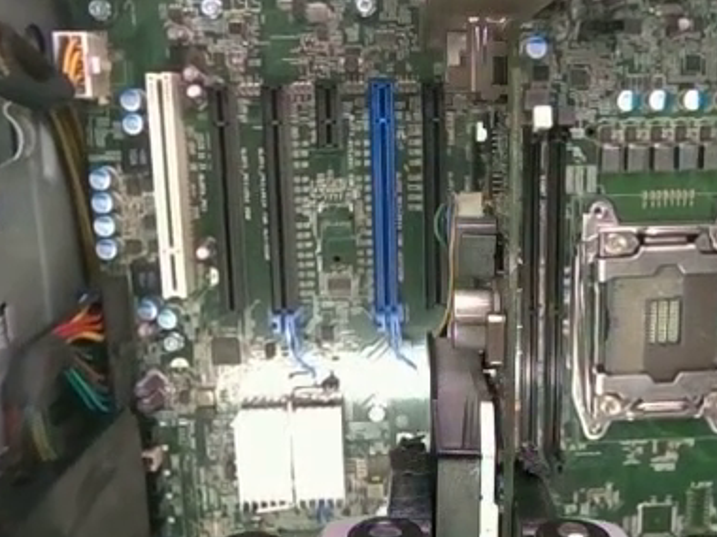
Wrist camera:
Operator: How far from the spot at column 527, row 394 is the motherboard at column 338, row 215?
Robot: The motherboard at column 338, row 215 and the spot at column 527, row 394 sit about 0.108 m from each other.
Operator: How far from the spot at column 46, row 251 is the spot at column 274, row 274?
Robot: The spot at column 274, row 274 and the spot at column 46, row 251 sit about 0.083 m from each other.
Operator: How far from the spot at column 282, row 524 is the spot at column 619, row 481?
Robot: The spot at column 619, row 481 and the spot at column 282, row 524 sit about 0.148 m from each other.
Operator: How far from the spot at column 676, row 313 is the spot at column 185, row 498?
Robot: The spot at column 185, row 498 and the spot at column 676, row 313 sit about 0.221 m from each other.
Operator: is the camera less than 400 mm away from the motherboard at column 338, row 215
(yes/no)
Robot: yes
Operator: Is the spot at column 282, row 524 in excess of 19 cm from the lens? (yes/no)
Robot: yes
